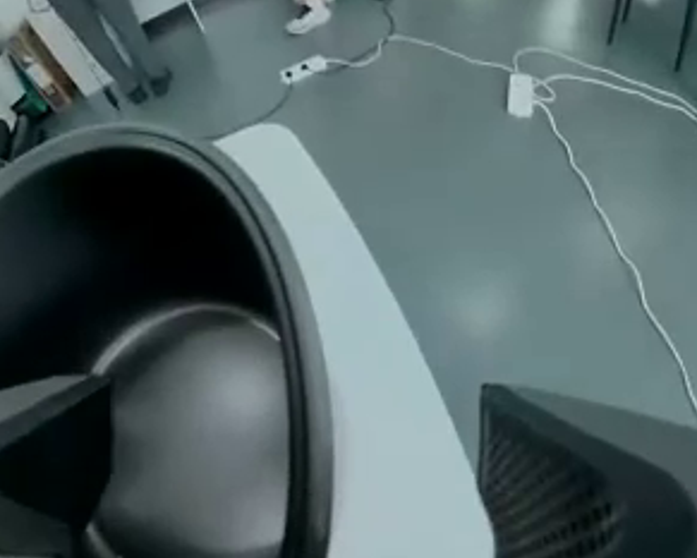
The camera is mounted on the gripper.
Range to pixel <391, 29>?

1592 millimeters.

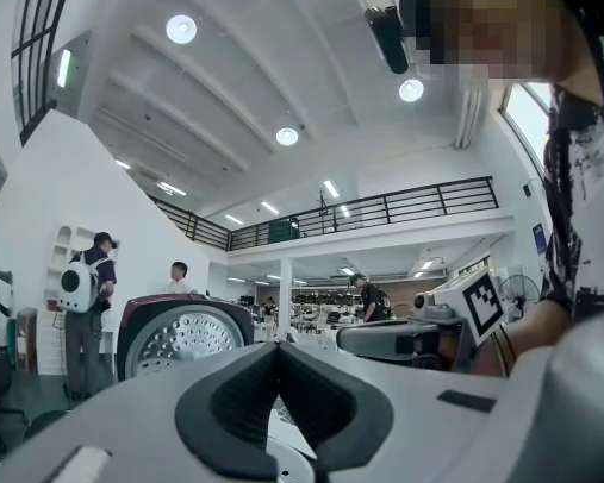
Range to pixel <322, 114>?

4750 millimeters.

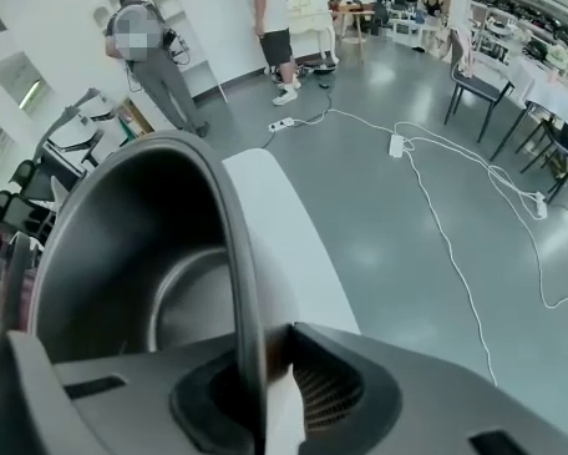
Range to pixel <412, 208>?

931 millimeters.

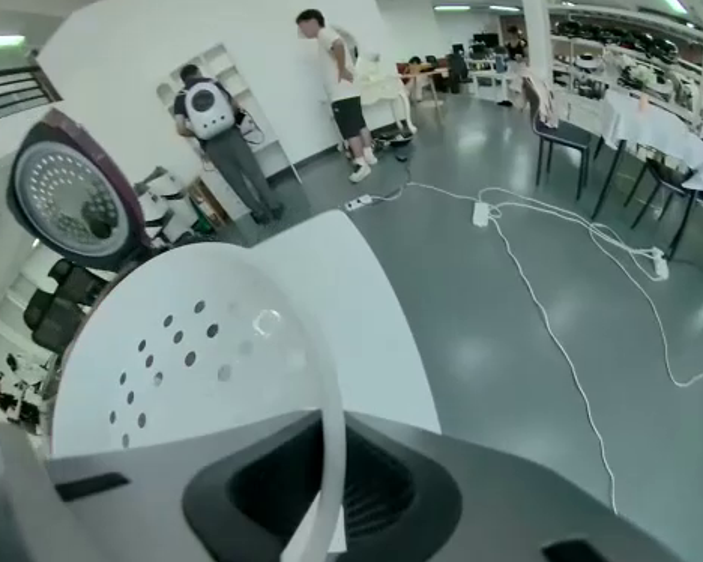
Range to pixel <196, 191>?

2305 millimeters.

